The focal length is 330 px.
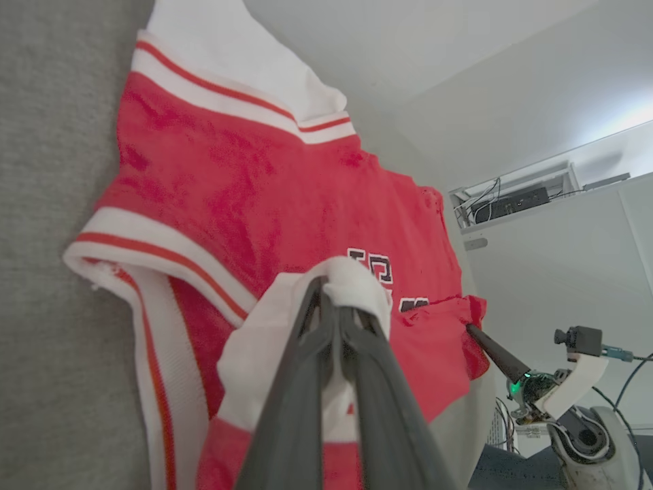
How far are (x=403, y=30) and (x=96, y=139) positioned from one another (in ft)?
1.55

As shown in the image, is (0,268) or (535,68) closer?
(0,268)

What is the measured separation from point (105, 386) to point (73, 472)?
0.03 meters

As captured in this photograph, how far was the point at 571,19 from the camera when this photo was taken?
0.49 metres

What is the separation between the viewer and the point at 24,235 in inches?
4.20

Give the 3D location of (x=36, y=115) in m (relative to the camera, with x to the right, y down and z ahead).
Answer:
(-0.104, -0.046, 0.118)

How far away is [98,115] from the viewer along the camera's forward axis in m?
0.14

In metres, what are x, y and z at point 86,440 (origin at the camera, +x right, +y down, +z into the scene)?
(-0.075, 0.061, 0.106)

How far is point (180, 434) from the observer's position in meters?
0.13

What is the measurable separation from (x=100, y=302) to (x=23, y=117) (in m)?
0.07

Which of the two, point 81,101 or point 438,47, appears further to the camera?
point 438,47

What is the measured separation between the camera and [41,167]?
116 mm

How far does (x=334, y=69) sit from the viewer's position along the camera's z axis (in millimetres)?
520

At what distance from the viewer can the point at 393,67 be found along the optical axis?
53.7cm

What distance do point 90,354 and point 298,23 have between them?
455mm

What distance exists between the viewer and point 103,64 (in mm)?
144

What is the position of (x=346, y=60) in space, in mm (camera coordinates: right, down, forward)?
(31, -284, 507)

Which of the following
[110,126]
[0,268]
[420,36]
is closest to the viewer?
[0,268]

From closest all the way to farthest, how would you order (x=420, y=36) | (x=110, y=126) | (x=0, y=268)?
(x=0, y=268) → (x=110, y=126) → (x=420, y=36)

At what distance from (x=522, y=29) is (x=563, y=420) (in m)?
0.57

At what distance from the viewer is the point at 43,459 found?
97 millimetres

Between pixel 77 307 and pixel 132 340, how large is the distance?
0.071ft

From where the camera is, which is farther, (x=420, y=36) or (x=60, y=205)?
(x=420, y=36)
